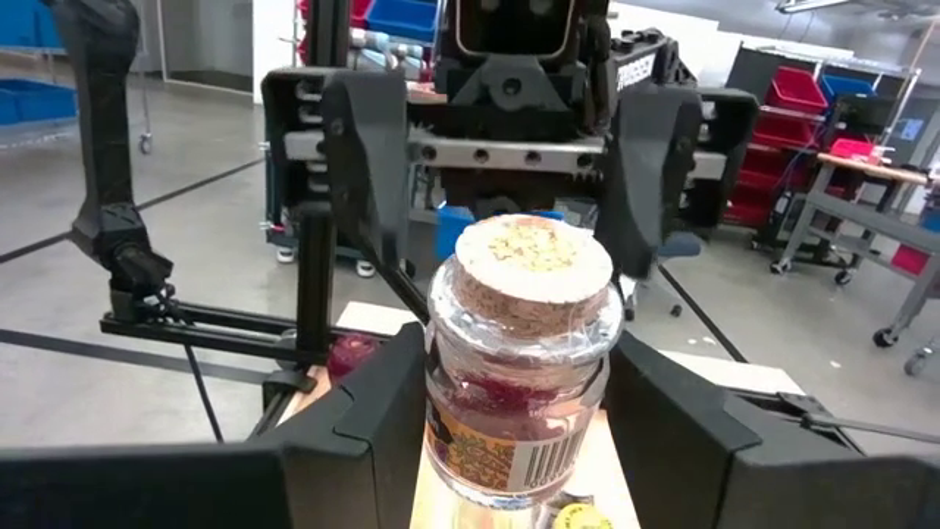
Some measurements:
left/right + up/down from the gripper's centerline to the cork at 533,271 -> Roughly 0.1 centimetres right and 2.3 centimetres up.
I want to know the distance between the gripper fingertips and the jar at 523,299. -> About 2.9 centimetres straight-line.
